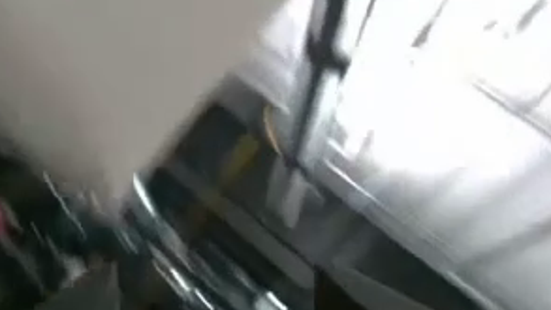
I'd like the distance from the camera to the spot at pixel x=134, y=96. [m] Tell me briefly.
Estimated at 0.22 metres.
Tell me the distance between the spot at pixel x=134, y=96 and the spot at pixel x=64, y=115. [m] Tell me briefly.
Best guess: 0.04 metres.
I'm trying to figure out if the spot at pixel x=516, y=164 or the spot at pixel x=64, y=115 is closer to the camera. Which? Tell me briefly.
Closer: the spot at pixel x=64, y=115
